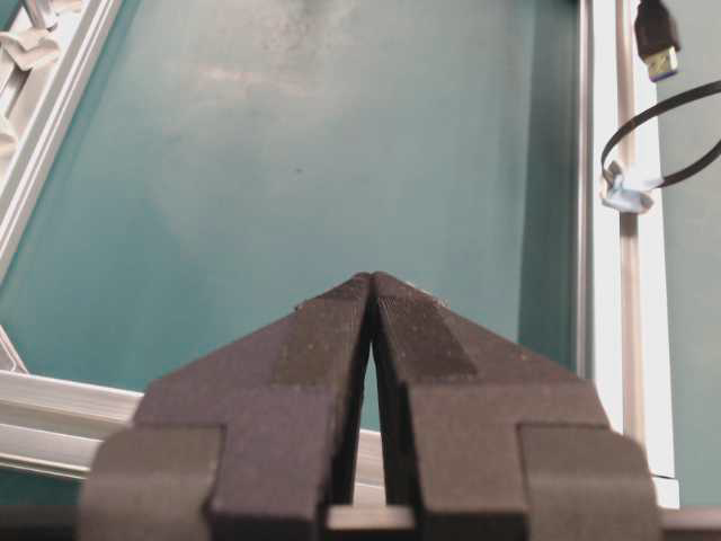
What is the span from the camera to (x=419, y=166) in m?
0.334

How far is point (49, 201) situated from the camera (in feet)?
1.022

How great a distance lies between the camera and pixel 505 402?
74 mm

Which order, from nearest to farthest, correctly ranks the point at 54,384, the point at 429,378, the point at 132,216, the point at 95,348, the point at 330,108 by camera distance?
the point at 429,378, the point at 54,384, the point at 95,348, the point at 132,216, the point at 330,108

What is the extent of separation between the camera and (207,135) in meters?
0.334

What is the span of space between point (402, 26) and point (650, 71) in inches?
5.93

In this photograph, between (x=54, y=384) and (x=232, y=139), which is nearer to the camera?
(x=54, y=384)

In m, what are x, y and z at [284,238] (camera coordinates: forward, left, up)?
(0.311, 0.027, 0.012)

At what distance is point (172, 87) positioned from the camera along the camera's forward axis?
346mm

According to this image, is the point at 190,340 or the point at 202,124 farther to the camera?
the point at 202,124

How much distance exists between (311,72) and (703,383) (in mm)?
228

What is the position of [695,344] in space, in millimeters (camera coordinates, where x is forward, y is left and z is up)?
(302, -147, -33)

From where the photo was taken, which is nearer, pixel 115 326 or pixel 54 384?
pixel 54 384

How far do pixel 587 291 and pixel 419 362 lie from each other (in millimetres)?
220

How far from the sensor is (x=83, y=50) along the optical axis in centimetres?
33.3

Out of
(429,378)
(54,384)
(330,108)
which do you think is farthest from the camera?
(330,108)

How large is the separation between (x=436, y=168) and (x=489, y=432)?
27.2 cm

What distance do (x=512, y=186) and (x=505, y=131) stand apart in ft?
0.105

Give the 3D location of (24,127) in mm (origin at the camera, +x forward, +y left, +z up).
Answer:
(298, 135, 58)

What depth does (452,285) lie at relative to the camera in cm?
30.6

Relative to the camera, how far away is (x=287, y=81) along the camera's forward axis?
35.2 centimetres

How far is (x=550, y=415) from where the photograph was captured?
73mm

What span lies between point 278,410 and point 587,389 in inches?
1.29
